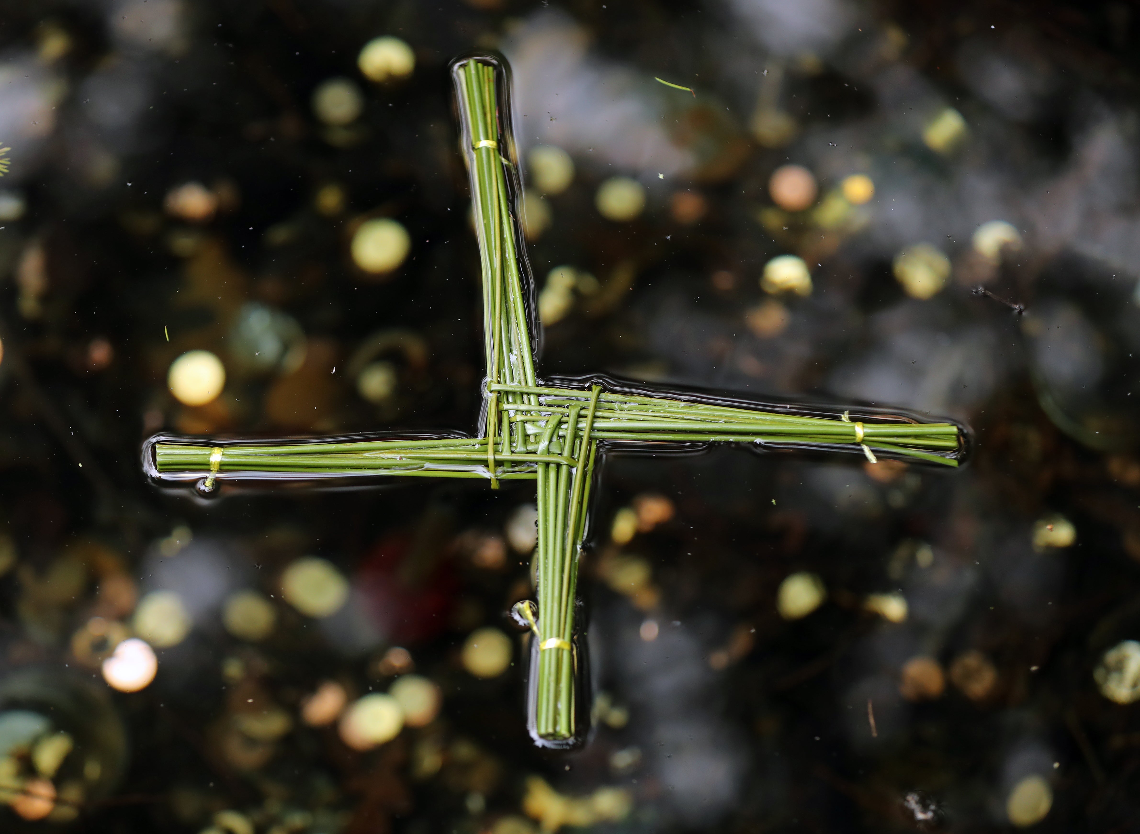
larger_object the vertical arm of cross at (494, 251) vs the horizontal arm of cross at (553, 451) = The horizontal arm of cross.
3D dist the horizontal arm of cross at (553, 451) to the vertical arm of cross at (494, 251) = 6.6 centimetres.
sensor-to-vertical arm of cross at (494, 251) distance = 35.8 centimetres.
